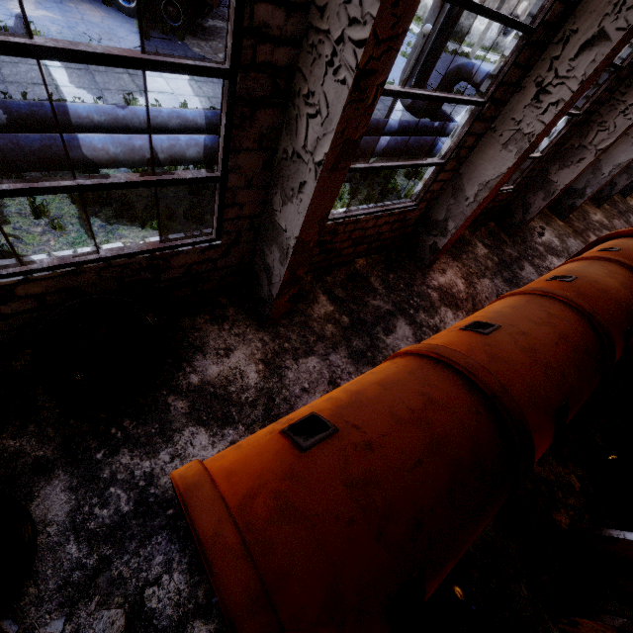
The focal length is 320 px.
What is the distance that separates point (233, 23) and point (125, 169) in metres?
6.05

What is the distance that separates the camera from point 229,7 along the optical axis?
2.58 m

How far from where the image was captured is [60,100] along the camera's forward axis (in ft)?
25.3

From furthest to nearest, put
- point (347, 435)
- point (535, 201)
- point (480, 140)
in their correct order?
point (535, 201), point (480, 140), point (347, 435)

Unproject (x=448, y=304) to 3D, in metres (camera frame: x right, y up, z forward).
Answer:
(3.21, 0.30, 7.70)

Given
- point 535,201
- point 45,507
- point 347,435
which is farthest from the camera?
point 535,201

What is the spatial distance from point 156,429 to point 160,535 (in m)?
1.22

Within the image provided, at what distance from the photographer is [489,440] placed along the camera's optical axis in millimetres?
3129

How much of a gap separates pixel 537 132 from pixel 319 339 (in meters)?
5.14

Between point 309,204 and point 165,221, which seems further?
point 165,221

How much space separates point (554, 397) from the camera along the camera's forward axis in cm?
387

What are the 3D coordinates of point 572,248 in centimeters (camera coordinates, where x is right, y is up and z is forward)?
(920, 244, 1139)

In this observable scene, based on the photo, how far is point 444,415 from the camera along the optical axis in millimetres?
3100

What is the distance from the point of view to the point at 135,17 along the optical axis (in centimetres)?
1197

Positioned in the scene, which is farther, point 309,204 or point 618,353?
point 618,353

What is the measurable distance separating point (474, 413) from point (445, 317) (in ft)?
15.1

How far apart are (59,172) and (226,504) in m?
7.79

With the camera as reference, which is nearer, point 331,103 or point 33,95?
point 331,103

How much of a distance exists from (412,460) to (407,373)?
41.9 inches

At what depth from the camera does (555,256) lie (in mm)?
10766

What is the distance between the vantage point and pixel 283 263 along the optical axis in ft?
14.8

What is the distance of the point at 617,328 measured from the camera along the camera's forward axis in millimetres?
5266

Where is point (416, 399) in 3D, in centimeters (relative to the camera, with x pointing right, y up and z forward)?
(102, -84, 320)
